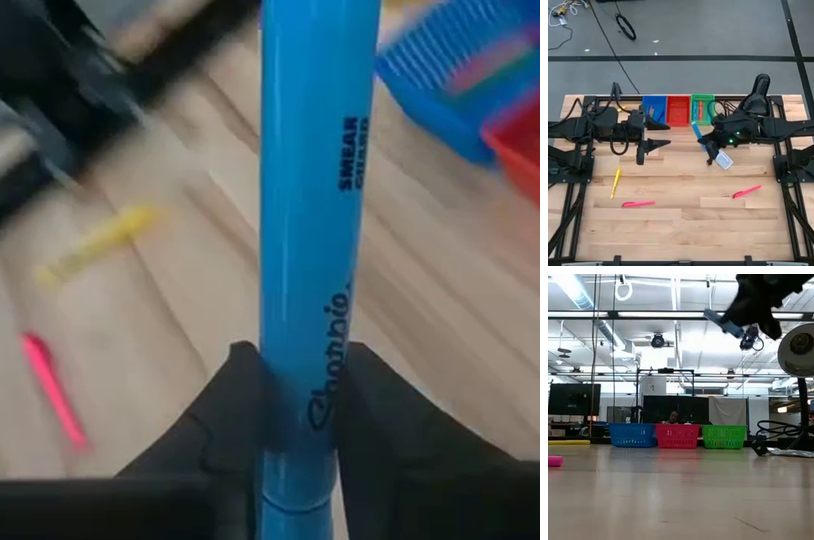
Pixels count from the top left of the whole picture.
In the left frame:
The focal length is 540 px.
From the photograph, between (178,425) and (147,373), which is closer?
(178,425)

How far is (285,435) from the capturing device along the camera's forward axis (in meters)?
0.10

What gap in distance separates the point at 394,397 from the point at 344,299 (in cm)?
1.9

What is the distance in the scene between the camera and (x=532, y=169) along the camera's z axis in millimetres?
308

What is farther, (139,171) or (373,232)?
(139,171)

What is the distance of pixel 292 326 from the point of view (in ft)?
0.30

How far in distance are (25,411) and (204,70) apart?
38.7 cm

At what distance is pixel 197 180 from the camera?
0.49 m

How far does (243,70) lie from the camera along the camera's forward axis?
1.800 ft

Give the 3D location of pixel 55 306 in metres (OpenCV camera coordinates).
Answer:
(-0.201, 0.034, 0.487)

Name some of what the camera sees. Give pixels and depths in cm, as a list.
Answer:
- blue marker (319,194): 8.4 cm

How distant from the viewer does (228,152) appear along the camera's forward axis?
0.49 meters

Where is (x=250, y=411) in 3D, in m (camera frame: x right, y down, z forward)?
(-0.003, 0.020, 0.074)

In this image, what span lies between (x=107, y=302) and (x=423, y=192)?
10.85 inches

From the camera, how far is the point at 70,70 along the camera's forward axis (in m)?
0.54

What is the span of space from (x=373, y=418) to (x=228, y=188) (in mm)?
412

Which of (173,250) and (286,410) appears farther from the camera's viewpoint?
(173,250)

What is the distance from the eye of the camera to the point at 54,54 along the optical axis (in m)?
0.51
